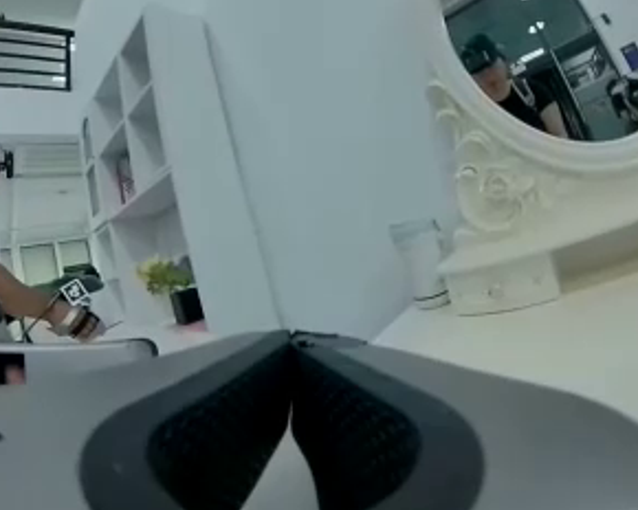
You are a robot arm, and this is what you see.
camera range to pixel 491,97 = 55.2 cm.
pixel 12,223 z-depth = 345.2 cm.
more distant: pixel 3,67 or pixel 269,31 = Pixel 3,67.
